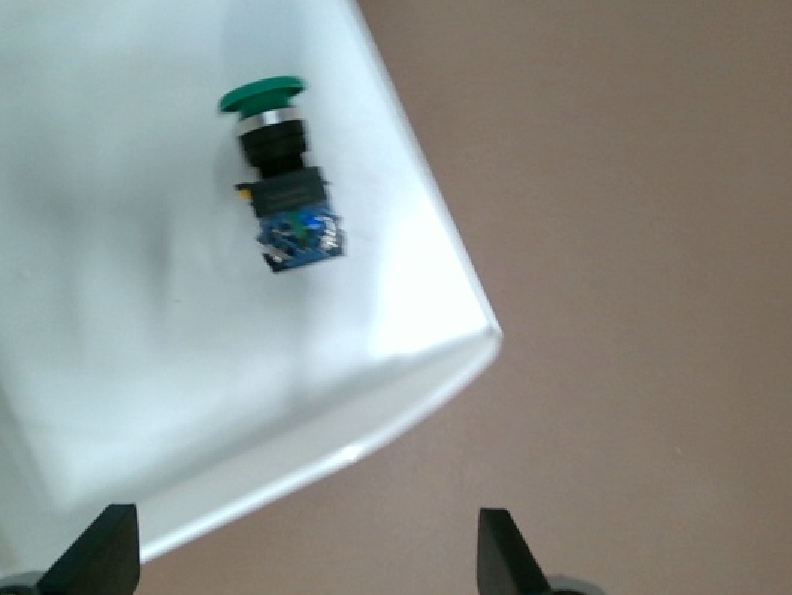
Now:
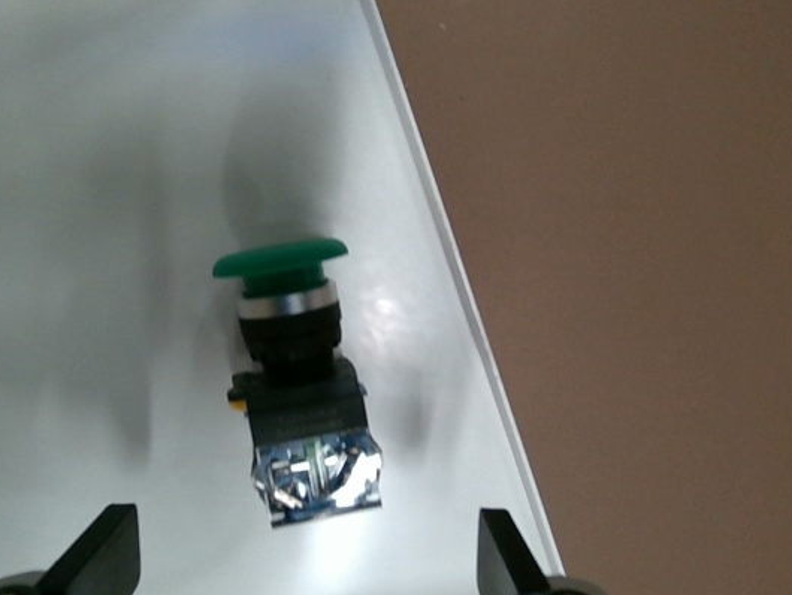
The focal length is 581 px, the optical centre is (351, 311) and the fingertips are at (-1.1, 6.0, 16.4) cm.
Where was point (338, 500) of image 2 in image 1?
[315, 252]
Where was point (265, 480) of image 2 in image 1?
[266, 243]
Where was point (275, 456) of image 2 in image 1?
[271, 225]
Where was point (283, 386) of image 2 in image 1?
[270, 176]
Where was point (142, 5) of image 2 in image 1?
out of view
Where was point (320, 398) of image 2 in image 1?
[295, 181]
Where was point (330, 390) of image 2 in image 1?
[301, 176]
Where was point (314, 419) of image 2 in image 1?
[292, 195]
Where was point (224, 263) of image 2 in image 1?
[225, 98]
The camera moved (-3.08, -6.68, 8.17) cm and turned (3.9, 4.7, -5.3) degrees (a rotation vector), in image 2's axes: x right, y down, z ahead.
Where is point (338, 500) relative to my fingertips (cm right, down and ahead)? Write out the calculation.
Same point in image 1: (315, 252)
Lens distortion: small
With the camera's turn undone = (315, 252) rotated by (-3.9, -4.7, 5.3) degrees = (271, 286)
Shift in y = 286 - 500 = -214 px
Pixels from centre = 286 - 311 = -25 px
Depth = (focal length · move down - pixels from centre · move ahead) / shift = (581 · (-6.68) - (-25) · 8.17) / (-214) = (-3881.08 - (-204.25)) / (-214) = -3676.83 / (-214) = 17.2 cm
Right of the camera = (x - centre x) · depth / focal length = (338 - 351) · 17.2 / 581 = -0.4 cm
Down from the camera = (y - centre y) · depth / focal length = (500 - 311) · 17.2 / 581 = 5.6 cm
Offset = (right, down, depth) - fingertips = (-0.4, 5.6, 17.2) - (-1.1, 6.0, 16.4) = (0.7, -0.4, 0.8) cm
Between the fingers? maybe
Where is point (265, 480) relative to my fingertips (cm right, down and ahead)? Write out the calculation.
Same point in image 1: (266, 243)
Lens distortion: small
With the camera's turn undone = (266, 243) rotated by (-3.9, -4.7, 5.3) degrees = (222, 272)
Shift in y = 272 - 480 = -208 px
Pixels from centre = 272 - 311 = -39 px
Depth = (focal length · move down - pixels from centre · move ahead) / shift = (581 · (-6.68) - (-39) · 8.17) / (-208) = (-3881.08 - (-318.63)) / (-208) = -3562.45 / (-208) = 17.1 cm
Right of the camera = (x - centre x) · depth / focal length = (265 - 351) · 17.1 / 581 = -2.5 cm
Down from the camera = (y - centre y) · depth / focal length = (480 - 311) · 17.1 / 581 = 5.0 cm
Offset = (right, down, depth) - fingertips = (-2.5, 5.0, 17.1) - (-1.1, 6.0, 16.4) = (-1.4, -1.0, 0.7) cm
Between the fingers? maybe
